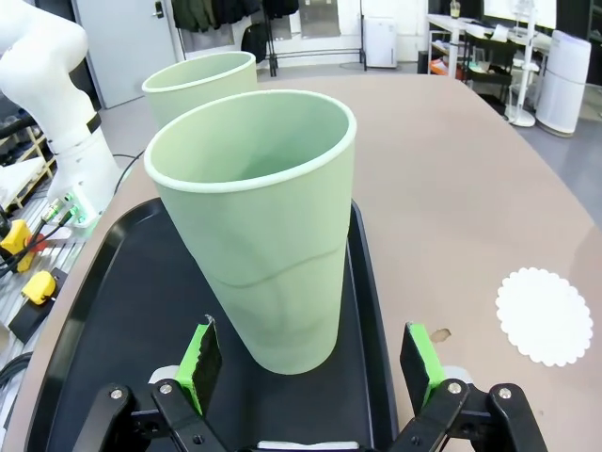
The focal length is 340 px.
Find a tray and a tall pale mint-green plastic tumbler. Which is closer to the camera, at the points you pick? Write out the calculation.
Tray: pixel (145, 296), depth ~ 27.8 cm
Tall pale mint-green plastic tumbler: pixel (277, 267), depth ~ 13.0 cm
Depths: 13.0 < 27.8
Closer to the camera: tall pale mint-green plastic tumbler
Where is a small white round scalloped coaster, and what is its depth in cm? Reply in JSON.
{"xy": [542, 311], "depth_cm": 22.6}
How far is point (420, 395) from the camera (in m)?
0.111
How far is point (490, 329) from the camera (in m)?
0.225
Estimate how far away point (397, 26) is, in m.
3.227
